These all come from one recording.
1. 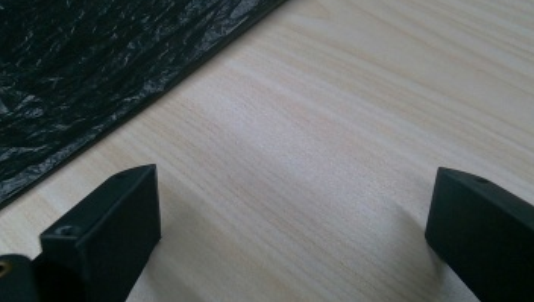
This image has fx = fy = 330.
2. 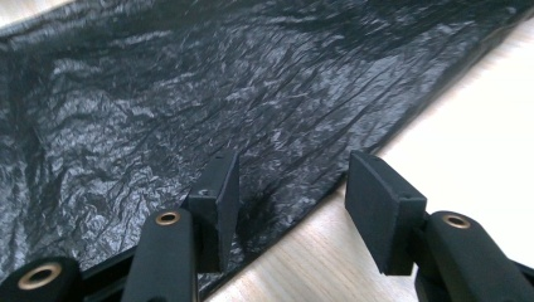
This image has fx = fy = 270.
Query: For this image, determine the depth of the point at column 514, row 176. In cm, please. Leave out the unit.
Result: 12.6
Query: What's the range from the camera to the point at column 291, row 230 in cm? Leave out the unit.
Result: 12.8
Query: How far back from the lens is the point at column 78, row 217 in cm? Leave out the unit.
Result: 13.7
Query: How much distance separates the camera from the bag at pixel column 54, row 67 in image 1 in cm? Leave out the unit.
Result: 15.4
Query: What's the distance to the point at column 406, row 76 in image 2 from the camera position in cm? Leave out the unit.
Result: 15.7
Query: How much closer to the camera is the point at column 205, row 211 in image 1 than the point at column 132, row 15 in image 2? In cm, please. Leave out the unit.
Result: 8.7
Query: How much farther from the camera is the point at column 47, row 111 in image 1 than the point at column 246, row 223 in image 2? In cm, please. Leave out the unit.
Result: 2.1
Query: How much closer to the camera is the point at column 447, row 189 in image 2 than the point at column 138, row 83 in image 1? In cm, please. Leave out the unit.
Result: 2.3
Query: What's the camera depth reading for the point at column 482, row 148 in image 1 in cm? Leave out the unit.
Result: 13.3
